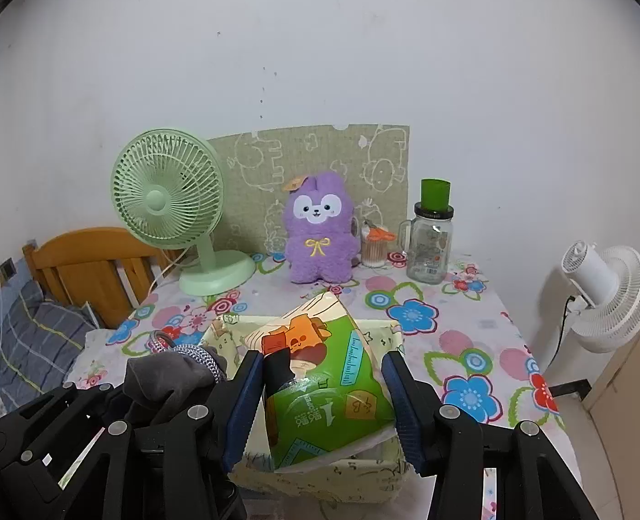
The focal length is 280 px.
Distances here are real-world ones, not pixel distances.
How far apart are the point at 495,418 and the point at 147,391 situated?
1.087 ft

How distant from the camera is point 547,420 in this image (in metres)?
0.210

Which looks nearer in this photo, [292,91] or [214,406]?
[214,406]

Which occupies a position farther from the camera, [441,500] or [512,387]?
[512,387]

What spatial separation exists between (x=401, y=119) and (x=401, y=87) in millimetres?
71

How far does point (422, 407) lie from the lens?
0.245 feet

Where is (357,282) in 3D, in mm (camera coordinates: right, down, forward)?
(70, 41, 517)

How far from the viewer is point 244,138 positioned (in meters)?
0.555

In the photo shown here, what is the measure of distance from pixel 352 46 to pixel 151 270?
0.773 meters

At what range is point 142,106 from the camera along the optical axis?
520 millimetres

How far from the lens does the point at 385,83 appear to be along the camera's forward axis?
1.560 feet

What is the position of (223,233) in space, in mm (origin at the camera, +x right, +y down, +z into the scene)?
(-235, -68, 661)

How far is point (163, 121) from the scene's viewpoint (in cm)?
54.0

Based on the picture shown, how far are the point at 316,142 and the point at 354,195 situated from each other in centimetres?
13.8

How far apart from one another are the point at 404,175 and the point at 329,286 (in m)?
0.283

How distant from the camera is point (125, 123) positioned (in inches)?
21.19

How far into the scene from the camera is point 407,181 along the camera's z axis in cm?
56.2

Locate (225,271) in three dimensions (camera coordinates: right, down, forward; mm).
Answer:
(-194, 21, 555)

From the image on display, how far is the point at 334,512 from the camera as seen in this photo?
173 mm

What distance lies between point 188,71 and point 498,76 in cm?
67.6

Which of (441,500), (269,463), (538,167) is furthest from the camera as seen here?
(538,167)

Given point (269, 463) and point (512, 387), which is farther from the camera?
point (512, 387)

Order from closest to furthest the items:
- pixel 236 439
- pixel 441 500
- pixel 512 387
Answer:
1. pixel 441 500
2. pixel 236 439
3. pixel 512 387
